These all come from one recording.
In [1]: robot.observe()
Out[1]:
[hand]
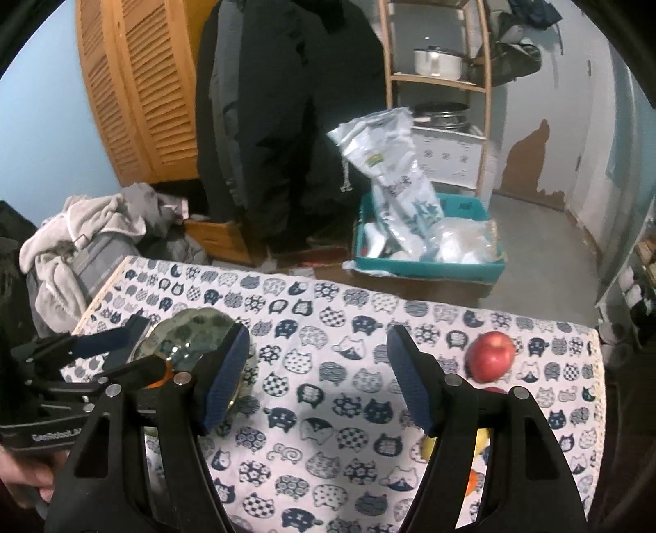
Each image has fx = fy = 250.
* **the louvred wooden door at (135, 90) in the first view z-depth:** 55.8 cm
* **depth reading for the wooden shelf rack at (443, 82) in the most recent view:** 48.0 cm
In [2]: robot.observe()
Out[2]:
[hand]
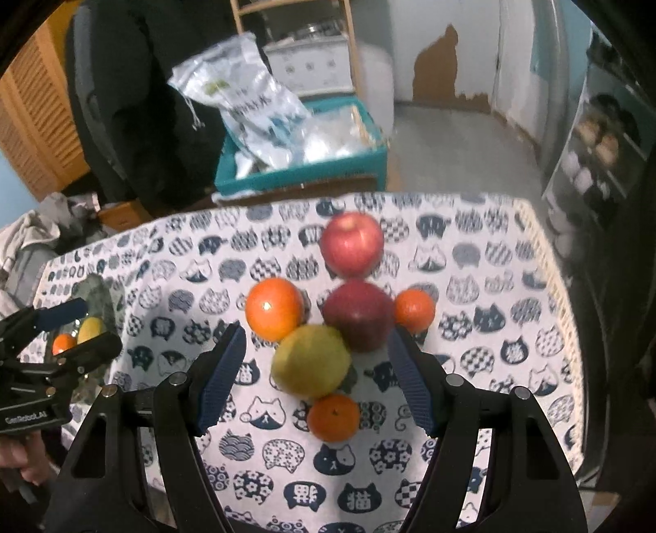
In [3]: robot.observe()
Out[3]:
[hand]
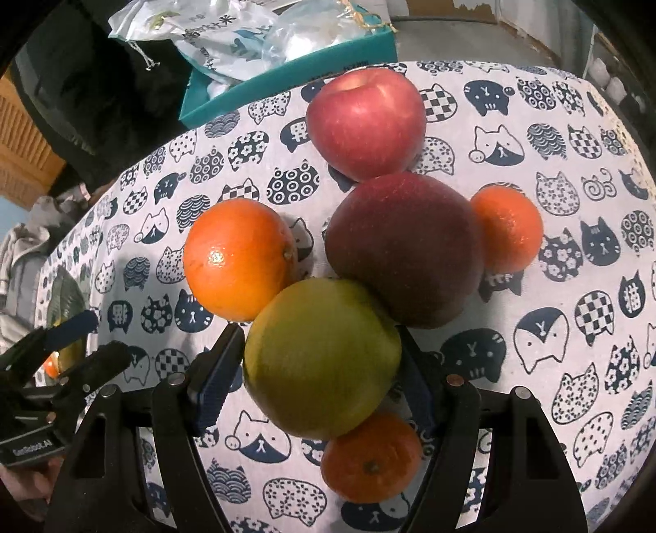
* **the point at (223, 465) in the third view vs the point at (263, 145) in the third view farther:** the point at (263, 145) in the third view
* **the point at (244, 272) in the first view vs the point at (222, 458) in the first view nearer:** the point at (222, 458) in the first view
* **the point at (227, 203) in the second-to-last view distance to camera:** 49.8 cm
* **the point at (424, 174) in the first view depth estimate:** 58.9 cm
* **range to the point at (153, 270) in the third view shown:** 19.4 cm
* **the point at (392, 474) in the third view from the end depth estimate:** 22.5 cm
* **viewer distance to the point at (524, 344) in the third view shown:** 10.1 cm
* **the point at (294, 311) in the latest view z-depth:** 8.8 cm
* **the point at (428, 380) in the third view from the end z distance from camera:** 7.3 cm
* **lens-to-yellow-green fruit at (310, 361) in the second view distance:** 19.6 cm
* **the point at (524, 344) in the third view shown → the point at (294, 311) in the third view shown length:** 12.7 cm
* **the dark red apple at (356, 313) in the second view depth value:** 21.5 cm
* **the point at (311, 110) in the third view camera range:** 12.4 cm
